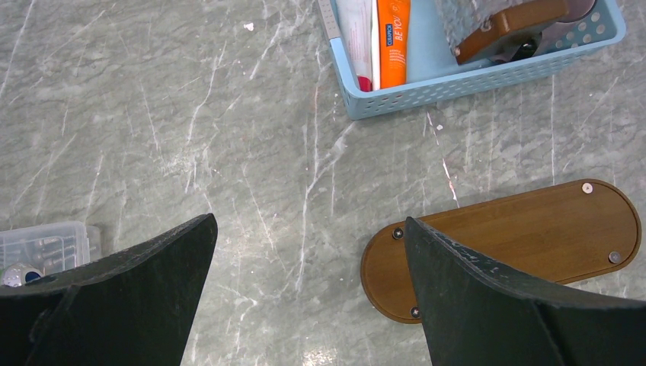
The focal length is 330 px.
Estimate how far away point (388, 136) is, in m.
0.383
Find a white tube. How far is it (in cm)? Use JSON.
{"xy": [355, 14], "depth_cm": 38.7}
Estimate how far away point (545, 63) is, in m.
0.333
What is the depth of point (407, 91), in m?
0.313
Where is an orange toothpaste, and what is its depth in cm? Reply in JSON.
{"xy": [388, 59], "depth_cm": 36.8}
